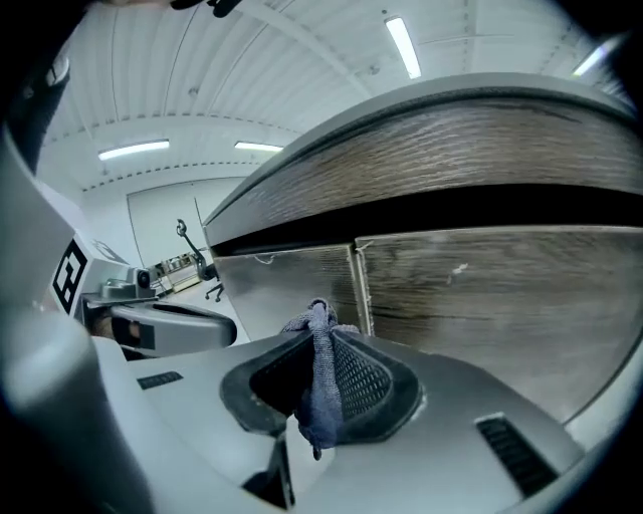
Prompt: Need to know the nearer one: the dark blue cloth at (319,372) or point (225,288). Answer in JSON.
Response: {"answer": "dark blue cloth at (319,372)"}

Prompt: Distance of point (202,191) from the lens (centimeters)? A rough figure will do. Answer in JSON.
Response: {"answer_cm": 318}

Prompt: Is point (201,220) less than 700cm from the camera? Answer in JSON.
Response: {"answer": true}

Prompt: Along the viewing direction, how far away is point (199,336) (centimeters)? A rough figure will do. Answer in JSON.
Response: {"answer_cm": 9}

Prompt: Please report the distance between the lens and point (350,259). Give it in centimeters. A rough figure will do. Answer in JSON.
Response: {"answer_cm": 12}

Prompt: How far is point (355,272) from where the picture was taken (centimeters)? A rough figure will do. Answer in JSON.
Response: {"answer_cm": 13}

Prompt: camera to point (300,184) distance pls
Give it in centimeters. A rough figure will do. Answer in JSON.
Response: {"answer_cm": 12}

